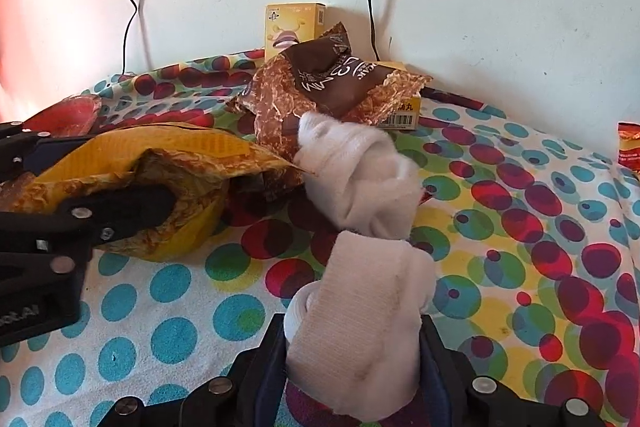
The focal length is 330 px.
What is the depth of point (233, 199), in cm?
18.9
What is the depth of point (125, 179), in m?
0.096
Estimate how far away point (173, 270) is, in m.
0.154
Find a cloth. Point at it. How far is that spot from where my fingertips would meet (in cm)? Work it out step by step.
Where the fingertips would meet: pixel (354, 330), depth ≈ 12.9 cm
Cloth: pixel (353, 352), depth ≈ 8.9 cm
Forward = object depth - fingertip depth = 8.9 - 12.9 = -4.0 cm
Right of the fingertips ≈ -0.1 cm
Down from the fingertips ≈ -0.5 cm
Distance = sqrt(forward^2 + right^2 + down^2) = sqrt((-4.0)^2 + (-0.1)^2 + (-0.5)^2) = 4.0 cm
